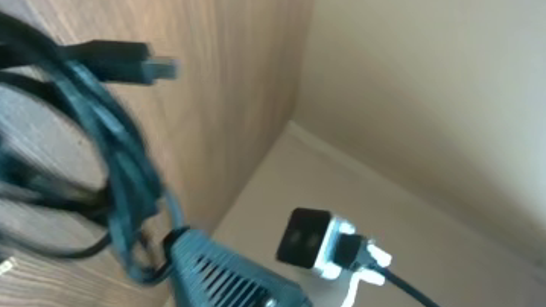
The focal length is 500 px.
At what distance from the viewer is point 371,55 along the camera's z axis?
807 millimetres

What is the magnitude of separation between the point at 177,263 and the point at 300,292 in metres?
0.071

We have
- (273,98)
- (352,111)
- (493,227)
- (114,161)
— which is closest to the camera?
(114,161)

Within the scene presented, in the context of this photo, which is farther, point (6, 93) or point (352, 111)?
point (352, 111)

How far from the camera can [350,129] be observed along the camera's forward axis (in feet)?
3.444

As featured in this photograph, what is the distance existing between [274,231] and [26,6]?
2.870 ft

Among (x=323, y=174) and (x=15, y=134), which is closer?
(x=15, y=134)

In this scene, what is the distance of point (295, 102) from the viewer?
108.3cm

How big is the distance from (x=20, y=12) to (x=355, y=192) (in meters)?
0.941

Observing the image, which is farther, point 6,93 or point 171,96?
point 171,96

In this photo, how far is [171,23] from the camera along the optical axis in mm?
407

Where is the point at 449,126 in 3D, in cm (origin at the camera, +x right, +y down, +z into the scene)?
(29.7, -4.5, 85.8)

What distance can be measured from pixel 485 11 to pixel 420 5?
0.271 ft

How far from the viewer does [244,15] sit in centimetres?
54.6

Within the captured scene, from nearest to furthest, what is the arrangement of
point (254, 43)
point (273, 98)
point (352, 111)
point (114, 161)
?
point (114, 161), point (254, 43), point (273, 98), point (352, 111)

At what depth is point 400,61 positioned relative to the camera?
782mm

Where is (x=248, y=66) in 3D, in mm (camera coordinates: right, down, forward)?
(-34, -116, 660)

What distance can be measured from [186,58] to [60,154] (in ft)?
0.529

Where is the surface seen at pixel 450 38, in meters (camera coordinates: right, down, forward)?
(0.240, -0.156, 0.688)

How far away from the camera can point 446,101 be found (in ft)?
2.638

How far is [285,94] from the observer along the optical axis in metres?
0.947

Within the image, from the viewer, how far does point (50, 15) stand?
0.278 meters

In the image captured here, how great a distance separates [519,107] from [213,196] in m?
0.508
